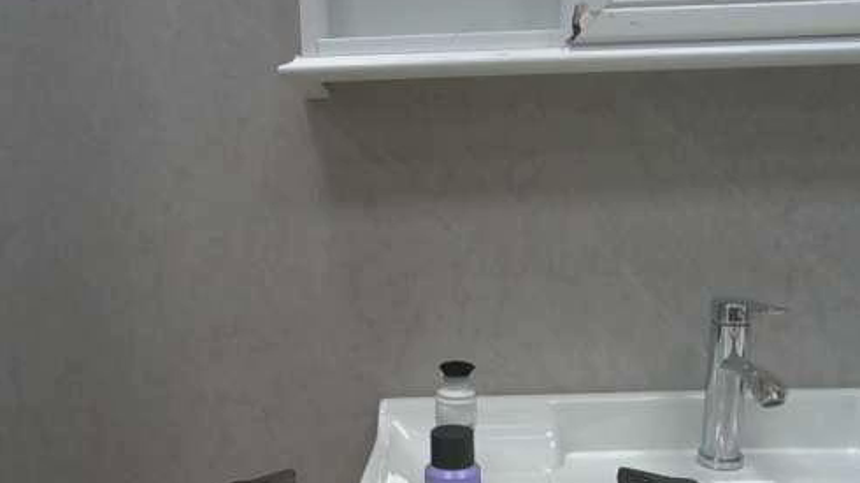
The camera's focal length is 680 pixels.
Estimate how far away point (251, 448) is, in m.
0.843
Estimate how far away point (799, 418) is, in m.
0.790
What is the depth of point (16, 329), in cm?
82.2
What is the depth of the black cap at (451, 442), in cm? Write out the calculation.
True span ≈ 3.2 cm
Edge pixels: (451, 425), (451, 469)
Apparent span = 469 − 425 = 44 px
Distance = focal length × true span / apparent span = 680 × 3.2 / 44 = 49.5 cm
